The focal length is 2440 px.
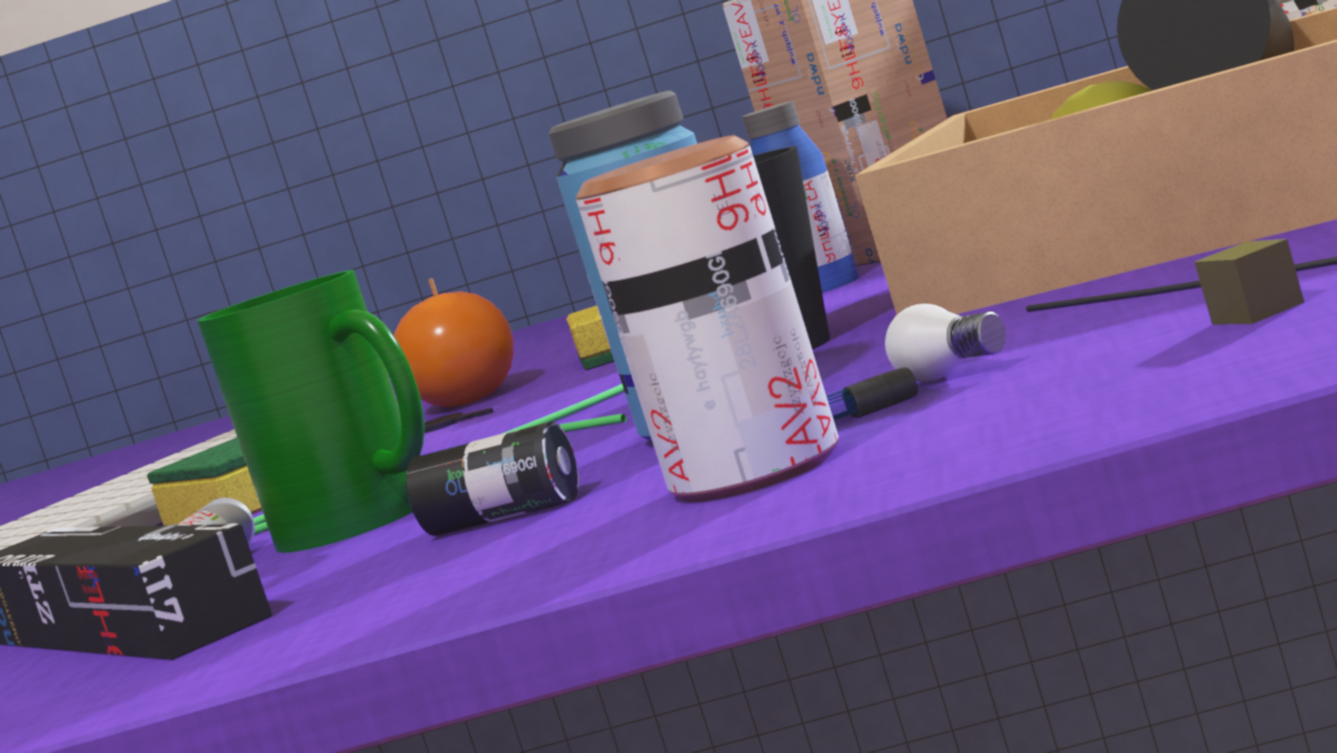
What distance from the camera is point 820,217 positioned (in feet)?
4.459

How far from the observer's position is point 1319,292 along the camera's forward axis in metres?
0.914

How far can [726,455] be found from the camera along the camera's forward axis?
871mm

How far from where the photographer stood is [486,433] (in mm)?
1229

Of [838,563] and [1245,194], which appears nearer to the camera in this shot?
[838,563]

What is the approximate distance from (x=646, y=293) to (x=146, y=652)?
23.6cm

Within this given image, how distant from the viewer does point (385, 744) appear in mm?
1736

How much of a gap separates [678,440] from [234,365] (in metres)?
0.251

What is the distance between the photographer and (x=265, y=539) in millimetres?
1113

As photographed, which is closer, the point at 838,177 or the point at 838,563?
the point at 838,563

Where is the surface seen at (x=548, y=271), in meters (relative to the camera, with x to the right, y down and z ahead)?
(-0.082, -0.071, 1.666)

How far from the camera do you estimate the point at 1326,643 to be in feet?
5.436

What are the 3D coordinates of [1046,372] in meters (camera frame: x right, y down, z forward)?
(0.143, -0.002, 0.927)

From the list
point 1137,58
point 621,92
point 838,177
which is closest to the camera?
point 1137,58

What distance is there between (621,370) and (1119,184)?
0.811ft

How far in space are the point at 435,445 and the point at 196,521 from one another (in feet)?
0.674

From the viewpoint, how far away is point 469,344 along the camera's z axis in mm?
1334
